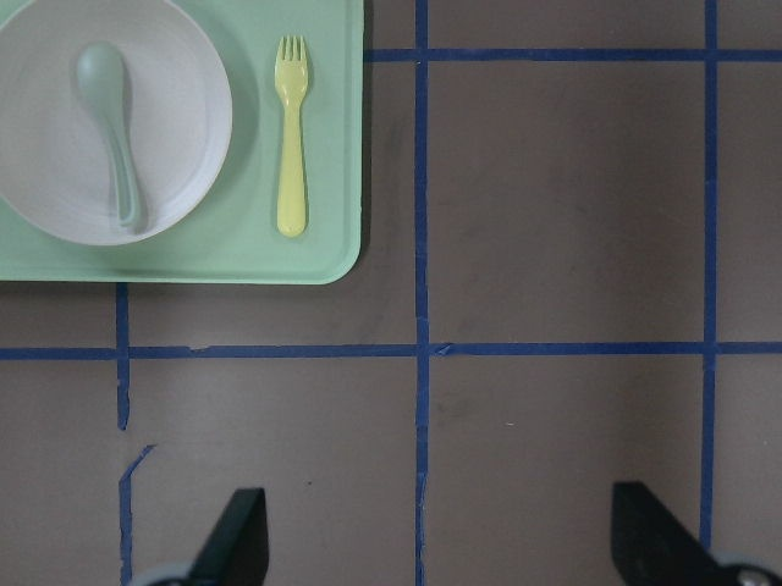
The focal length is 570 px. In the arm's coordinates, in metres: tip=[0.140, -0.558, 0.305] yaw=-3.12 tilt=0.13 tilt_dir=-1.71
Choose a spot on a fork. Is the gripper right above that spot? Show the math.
Fork: at (291, 76)
Spot straight below the gripper: (404, 375)
Error right in the picture ≈ -0.084 m
Error up in the picture ≈ 0.240 m
Picture right, in the arm's axes = (cos(yaw), sin(yaw)) = (cos(-3.12), sin(-3.12)) = (-1.000, -0.022)
Picture up, in the arm's axes = (-sin(yaw), cos(yaw)) = (0.022, -1.000)
Move = error right × picture right + error up × picture up = -0.084 × (-1.000, -0.022) + 0.240 × (0.022, -1.000) = (0.089, -0.238) m
Goal = tip + move = (0.140, -0.558) + (0.089, -0.238) = (0.229, -0.796) m
Length of the move = √(0.089² + (-0.238)²) = 0.254 m
Lined up (within 0.02 m)? 0.254 ≥ 0.02, so no
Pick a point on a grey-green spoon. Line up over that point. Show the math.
Grey-green spoon: at (99, 66)
Spot straight below the gripper: (404, 375)
Error right in the picture ≈ -0.233 m
Error up in the picture ≈ 0.250 m
Picture right, in the arm's axes = (cos(yaw), sin(yaw)) = (cos(-3.12), sin(-3.12)) = (-1.000, -0.022)
Picture up, in the arm's axes = (-sin(yaw), cos(yaw)) = (0.022, -1.000)
Move = error right × picture right + error up × picture up = -0.233 × (-1.000, -0.022) + 0.250 × (0.022, -1.000) = (0.239, -0.245) m
Goal = tip + move = (0.140, -0.558) + (0.239, -0.245) = (0.379, -0.803) m
Length of the move = √(0.239² + (-0.245)²) = 0.342 m
Lined up already (within 0.02 m)? 0.342 ≥ 0.02, so no
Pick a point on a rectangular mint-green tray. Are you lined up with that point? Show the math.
Rectangular mint-green tray: at (229, 241)
Spot straight below the gripper: (404, 375)
Error right in the picture ≈ -0.140 m
Error up in the picture ≈ 0.113 m
Picture right, in the arm's axes = (cos(yaw), sin(yaw)) = (cos(-3.12), sin(-3.12)) = (-1.000, -0.022)
Picture up, in the arm's axes = (-sin(yaw), cos(yaw)) = (0.022, -1.000)
Move = error right × picture right + error up × picture up = -0.140 × (-1.000, -0.022) + 0.113 × (0.022, -1.000) = (0.142, -0.110) m
Goal = tip + move = (0.140, -0.558) + (0.142, -0.110) = (0.282, -0.668) m
Length of the move = √(0.142² + (-0.110)²) = 0.180 m
Lined up (within 0.02 m)? 0.180 ≥ 0.02, so no
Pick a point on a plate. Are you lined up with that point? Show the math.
Plate: at (55, 180)
Spot straight below the gripper: (404, 375)
Error right in the picture ≈ -0.275 m
Error up in the picture ≈ 0.164 m
Picture right, in the arm's axes = (cos(yaw), sin(yaw)) = (cos(-3.12), sin(-3.12)) = (-1.000, -0.022)
Picture up, in the arm's axes = (-sin(yaw), cos(yaw)) = (0.022, -1.000)
Move = error right × picture right + error up × picture up = -0.275 × (-1.000, -0.022) + 0.164 × (0.022, -1.000) = (0.279, -0.158) m
Goal = tip + move = (0.140, -0.558) + (0.279, -0.158) = (0.419, -0.716) m
Length of the move = √(0.279² + (-0.158)²) = 0.321 m
Lined up (within 0.02 m)? 0.321 ≥ 0.02, so no
